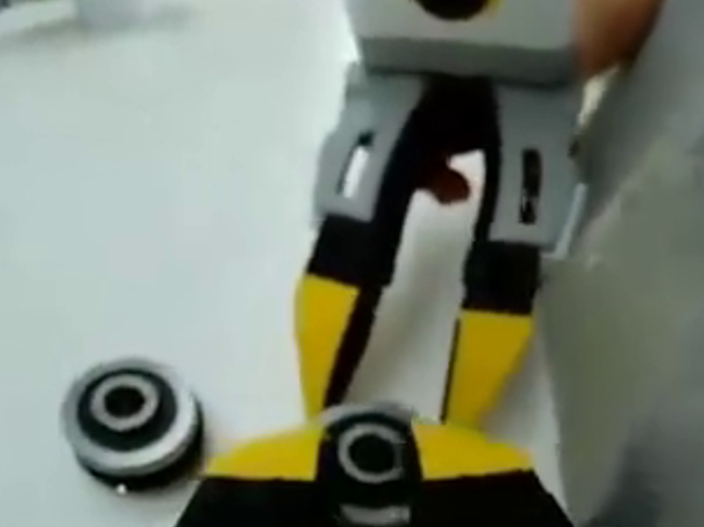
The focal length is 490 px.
Operator: Of the two, the wheel seen at <372, 467> and pixel <340, 87>, which is closest to the camera? Use a full sentence.
Robot: Comparing the wheel seen at <372, 467> with pixel <340, 87>, the nearer to the camera is the wheel seen at <372, 467>.
Operator: Of the two, pixel <375, 114> and pixel <637, 249>, which is closest to the camera? Use a full sentence.
Robot: Comparing pixel <375, 114> with pixel <637, 249>, the nearer to the camera is pixel <375, 114>.
Operator: Of the two, pixel <654, 182> and pixel <307, 435>, which is closest to the camera? Use a full sentence.
Robot: Comparing pixel <654, 182> with pixel <307, 435>, the nearer to the camera is pixel <307, 435>.
Operator: From this vantage point, how far off is pixel <570, 5>? No need to be exact. Tell me briefly.
Robot: The distance between the lens and pixel <570, 5> is 12cm.
Operator: Tell me the distance between pixel <654, 182> and the wheel seen at <372, 467>. No need to be exact. Use a full sentence.
Robot: The Euclidean distance from pixel <654, 182> to the wheel seen at <372, 467> measures 18cm.
Operator: Between pixel <307, 435> and pixel <340, 87>, what's the distance? No need to be exact. Tell me briefly.
Robot: Between pixel <307, 435> and pixel <340, 87>, the distance is 40cm.
